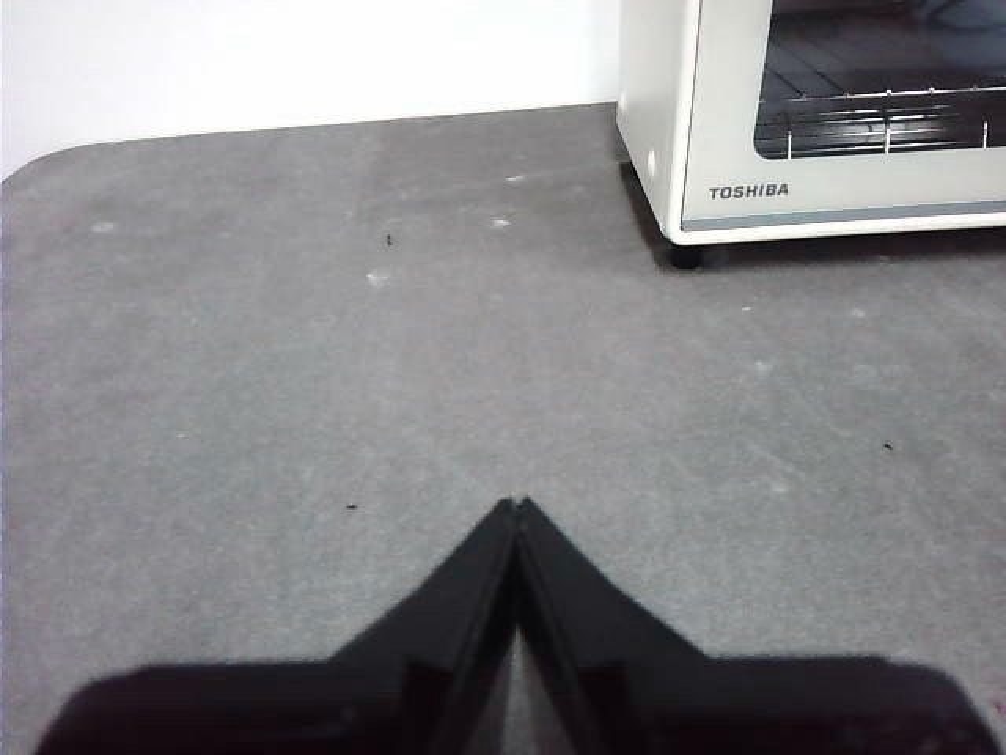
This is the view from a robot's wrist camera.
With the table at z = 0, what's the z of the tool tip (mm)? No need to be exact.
102 millimetres
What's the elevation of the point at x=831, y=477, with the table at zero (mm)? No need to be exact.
0 millimetres
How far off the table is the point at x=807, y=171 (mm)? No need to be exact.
58 millimetres
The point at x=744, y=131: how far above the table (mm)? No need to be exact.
80 millimetres
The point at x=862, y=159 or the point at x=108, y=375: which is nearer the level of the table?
the point at x=108, y=375
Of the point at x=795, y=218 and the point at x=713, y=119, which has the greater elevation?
the point at x=713, y=119
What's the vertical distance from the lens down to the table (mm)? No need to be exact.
199 millimetres
